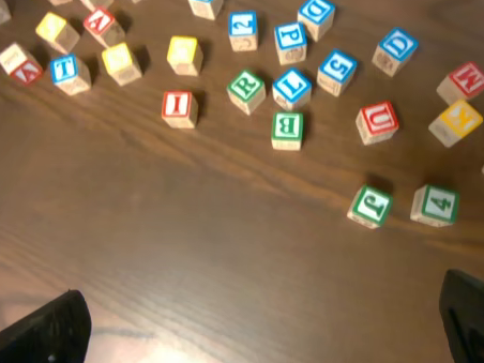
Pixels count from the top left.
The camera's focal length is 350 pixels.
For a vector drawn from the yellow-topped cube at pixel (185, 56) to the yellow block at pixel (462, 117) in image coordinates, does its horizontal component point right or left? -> right
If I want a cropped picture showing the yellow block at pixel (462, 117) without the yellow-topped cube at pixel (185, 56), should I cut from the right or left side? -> left
